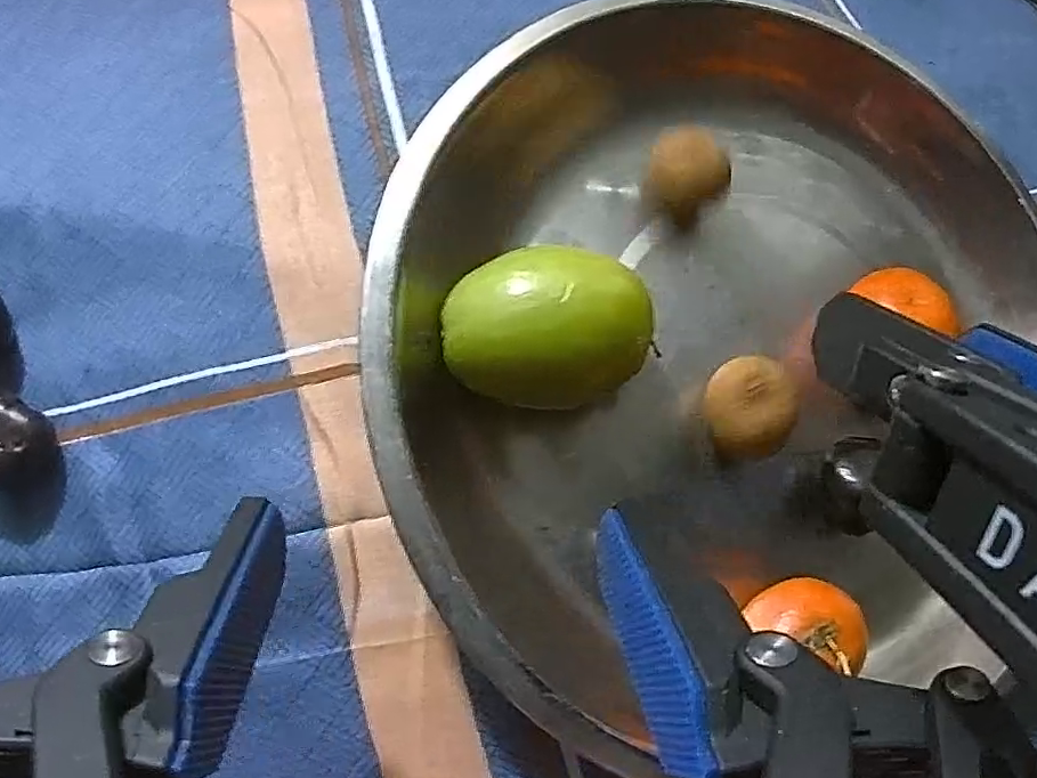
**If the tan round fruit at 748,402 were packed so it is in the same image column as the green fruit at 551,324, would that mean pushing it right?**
No.

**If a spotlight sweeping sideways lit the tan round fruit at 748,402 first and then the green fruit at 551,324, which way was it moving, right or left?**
Left.

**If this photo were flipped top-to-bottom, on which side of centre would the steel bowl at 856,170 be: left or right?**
Right.

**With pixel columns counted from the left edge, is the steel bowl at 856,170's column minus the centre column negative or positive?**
Positive.

